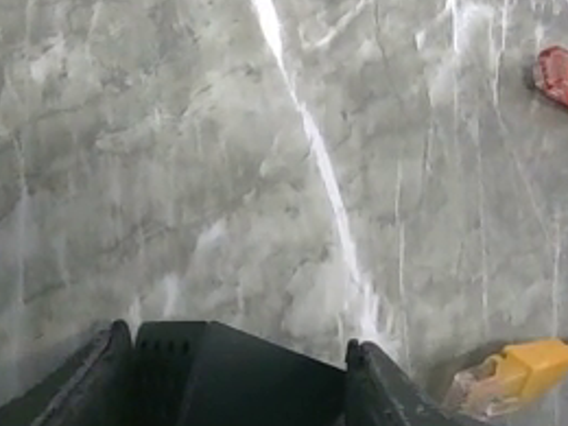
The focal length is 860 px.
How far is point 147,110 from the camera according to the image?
0.16 m

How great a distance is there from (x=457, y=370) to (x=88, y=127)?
0.348ft

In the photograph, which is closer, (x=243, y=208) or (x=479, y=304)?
(x=243, y=208)

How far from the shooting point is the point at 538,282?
8.92 inches

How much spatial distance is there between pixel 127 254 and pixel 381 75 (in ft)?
0.26

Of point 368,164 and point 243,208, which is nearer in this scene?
point 243,208

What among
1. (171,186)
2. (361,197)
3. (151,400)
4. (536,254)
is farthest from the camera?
(536,254)

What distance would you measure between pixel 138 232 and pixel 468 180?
9.2cm

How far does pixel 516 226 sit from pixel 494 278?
1.7 cm

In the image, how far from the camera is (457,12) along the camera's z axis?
0.22 metres

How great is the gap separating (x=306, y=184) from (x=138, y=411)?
65 millimetres

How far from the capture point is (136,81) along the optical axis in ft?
0.53

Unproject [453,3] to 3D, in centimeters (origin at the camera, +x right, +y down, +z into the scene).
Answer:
(4.2, -5.2, 21.8)

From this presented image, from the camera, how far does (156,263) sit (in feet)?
0.53

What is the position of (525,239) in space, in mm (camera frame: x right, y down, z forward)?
(63, 7, 225)

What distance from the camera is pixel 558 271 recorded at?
23.2cm

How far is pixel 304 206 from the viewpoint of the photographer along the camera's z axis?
0.599 feet

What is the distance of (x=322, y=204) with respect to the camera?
0.18 meters

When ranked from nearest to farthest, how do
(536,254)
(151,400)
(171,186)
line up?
(151,400)
(171,186)
(536,254)

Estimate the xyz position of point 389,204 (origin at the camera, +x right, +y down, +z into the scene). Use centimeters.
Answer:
(2.4, -0.2, 19.7)

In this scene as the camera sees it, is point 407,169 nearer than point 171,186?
No

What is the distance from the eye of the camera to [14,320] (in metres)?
0.14
